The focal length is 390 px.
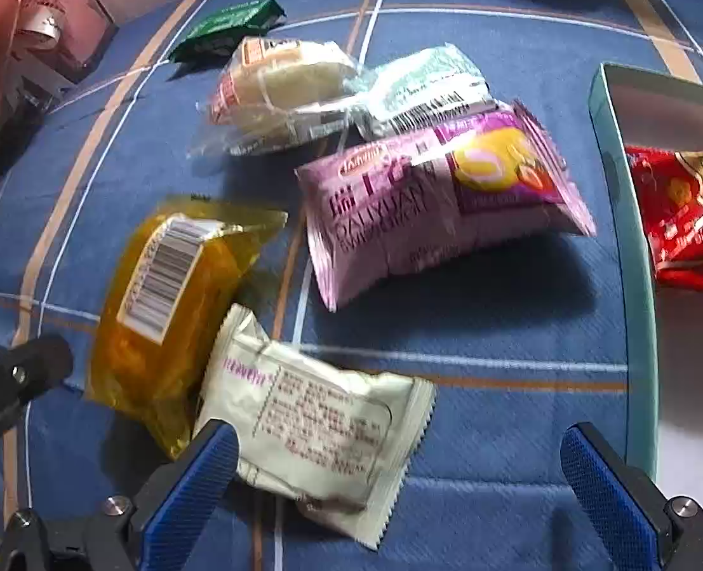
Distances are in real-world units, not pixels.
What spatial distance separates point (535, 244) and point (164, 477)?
0.494 ft

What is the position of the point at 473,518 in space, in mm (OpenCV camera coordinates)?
(42, 83, 116)

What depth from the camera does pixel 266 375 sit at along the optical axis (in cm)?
13.6

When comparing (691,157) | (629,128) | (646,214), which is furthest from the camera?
(629,128)

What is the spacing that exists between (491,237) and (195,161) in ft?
0.565

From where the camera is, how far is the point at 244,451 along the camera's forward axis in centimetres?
12.9

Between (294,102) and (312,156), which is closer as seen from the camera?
(294,102)

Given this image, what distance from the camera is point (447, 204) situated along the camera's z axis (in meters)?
0.127

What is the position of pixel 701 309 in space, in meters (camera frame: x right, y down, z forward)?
(0.145, 0.008, 0.114)

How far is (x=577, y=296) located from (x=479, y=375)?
0.165 ft

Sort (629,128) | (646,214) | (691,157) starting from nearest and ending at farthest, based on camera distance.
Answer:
(691,157) → (646,214) → (629,128)

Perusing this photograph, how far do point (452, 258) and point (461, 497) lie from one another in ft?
0.301

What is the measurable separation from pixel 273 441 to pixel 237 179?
5.24 inches

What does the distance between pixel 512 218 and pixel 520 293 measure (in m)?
0.032

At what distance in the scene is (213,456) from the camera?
9.4 centimetres

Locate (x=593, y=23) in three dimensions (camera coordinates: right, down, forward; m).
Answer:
(0.156, -0.184, 0.183)

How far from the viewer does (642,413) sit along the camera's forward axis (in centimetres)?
9.8

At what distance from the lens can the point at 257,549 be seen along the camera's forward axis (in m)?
0.130

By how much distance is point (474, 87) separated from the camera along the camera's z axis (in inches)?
5.82

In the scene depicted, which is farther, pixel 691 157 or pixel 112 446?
pixel 112 446

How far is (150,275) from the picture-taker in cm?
13.4

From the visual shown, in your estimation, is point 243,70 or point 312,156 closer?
point 243,70

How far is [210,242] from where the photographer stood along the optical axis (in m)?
0.140
